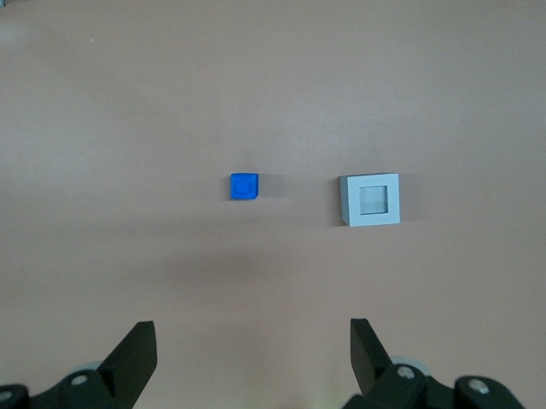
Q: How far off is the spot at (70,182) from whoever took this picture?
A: Around 67.6 centimeters.
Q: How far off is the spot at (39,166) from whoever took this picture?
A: Around 67.3 centimeters.
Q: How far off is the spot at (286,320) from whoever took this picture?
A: Around 70.2 centimeters.
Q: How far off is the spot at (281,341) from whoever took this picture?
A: Around 70.8 centimeters.
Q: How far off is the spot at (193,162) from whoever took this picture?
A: Around 66.6 centimeters.
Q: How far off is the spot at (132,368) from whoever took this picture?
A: Around 11.7 centimeters.
